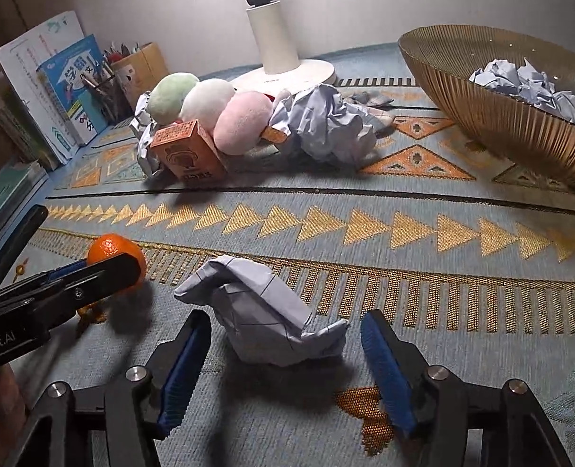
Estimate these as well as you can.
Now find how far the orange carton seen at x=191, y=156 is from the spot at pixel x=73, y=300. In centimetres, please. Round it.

Close to 13 cm.

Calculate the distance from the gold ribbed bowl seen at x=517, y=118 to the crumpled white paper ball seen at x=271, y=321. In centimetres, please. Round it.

15 cm or so.

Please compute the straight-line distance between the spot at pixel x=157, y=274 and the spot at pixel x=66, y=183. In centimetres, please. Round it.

About 34 cm.

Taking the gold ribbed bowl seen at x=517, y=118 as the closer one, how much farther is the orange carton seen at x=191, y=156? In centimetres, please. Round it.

It's 10 cm deeper.

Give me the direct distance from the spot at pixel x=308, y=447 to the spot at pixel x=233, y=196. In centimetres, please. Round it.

17 cm

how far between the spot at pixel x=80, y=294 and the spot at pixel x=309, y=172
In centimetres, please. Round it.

roughly 17 cm

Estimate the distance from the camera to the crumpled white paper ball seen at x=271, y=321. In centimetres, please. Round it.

Somewhere near 9 cm.

